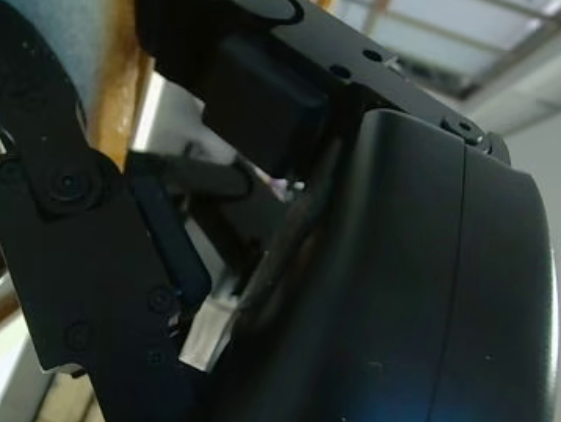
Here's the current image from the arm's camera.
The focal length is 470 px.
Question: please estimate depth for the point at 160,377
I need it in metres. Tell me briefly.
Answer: 0.068 metres.

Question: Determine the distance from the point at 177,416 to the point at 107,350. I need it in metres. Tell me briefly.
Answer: ~0.014 metres

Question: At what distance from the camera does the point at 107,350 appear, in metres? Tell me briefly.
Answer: Close to 0.069 metres.

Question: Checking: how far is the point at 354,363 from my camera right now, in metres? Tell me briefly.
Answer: Looks like 0.058 metres.

